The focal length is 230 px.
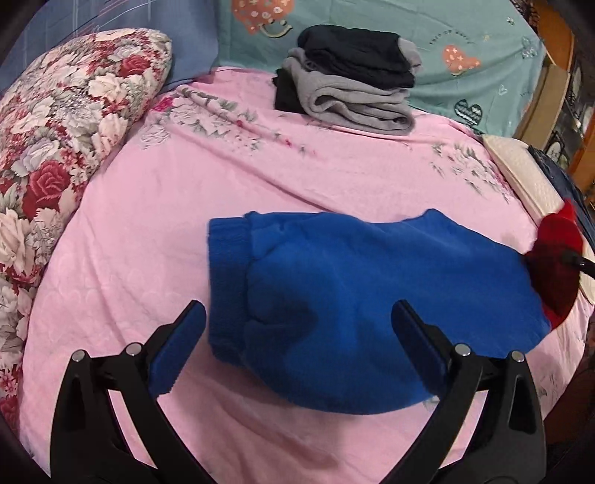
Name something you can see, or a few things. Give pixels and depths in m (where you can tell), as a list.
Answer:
- pink bedsheet [185, 185]: 0.241 m
- floral pillow [55, 148]

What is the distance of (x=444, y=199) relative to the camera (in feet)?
1.037

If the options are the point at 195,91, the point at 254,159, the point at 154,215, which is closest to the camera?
the point at 154,215

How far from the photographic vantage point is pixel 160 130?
29.6cm

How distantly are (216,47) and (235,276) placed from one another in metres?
0.516

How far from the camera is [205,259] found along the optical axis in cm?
19.5

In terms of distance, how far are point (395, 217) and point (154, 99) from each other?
0.529 metres

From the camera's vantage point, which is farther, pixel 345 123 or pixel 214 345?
pixel 345 123

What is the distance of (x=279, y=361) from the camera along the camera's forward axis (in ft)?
0.391

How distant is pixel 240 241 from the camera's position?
161 mm

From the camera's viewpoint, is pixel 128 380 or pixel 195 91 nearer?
pixel 128 380

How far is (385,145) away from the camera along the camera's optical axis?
0.374 meters

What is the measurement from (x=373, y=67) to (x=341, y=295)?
0.391m

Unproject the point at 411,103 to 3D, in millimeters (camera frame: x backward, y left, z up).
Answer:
(-552, -349, 412)

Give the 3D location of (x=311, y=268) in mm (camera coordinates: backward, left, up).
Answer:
(-152, -9, -21)

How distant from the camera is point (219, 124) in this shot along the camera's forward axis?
0.325 metres

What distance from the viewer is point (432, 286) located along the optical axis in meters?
0.183

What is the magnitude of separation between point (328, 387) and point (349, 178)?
251 millimetres
